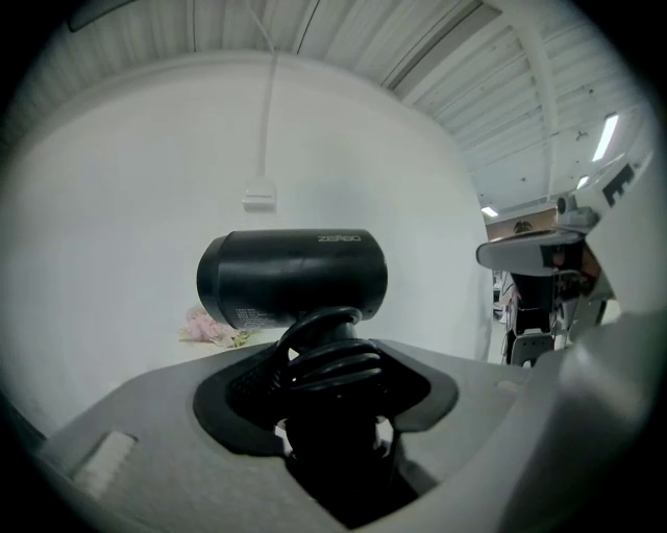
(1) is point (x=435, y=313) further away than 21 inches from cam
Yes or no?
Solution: yes
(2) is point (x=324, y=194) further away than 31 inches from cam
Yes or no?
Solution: no
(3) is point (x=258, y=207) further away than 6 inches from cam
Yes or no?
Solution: yes
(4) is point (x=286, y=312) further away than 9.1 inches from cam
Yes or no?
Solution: no
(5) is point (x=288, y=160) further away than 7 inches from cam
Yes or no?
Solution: yes
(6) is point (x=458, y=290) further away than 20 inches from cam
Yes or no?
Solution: yes
